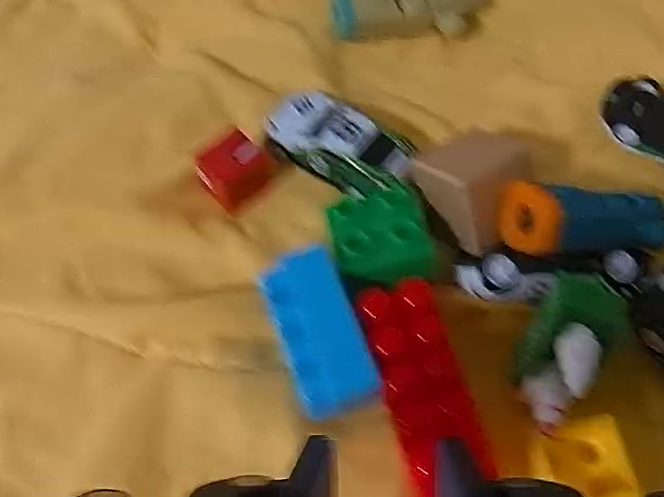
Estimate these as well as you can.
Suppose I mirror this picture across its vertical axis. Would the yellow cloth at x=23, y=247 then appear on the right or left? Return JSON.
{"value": "right"}
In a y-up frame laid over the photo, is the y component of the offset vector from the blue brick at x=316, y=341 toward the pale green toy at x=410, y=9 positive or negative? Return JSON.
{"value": "positive"}
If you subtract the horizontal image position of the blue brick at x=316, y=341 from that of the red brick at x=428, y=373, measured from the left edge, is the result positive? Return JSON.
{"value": "yes"}
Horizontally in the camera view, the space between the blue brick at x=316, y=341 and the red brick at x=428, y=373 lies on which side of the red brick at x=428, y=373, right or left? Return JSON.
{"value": "left"}
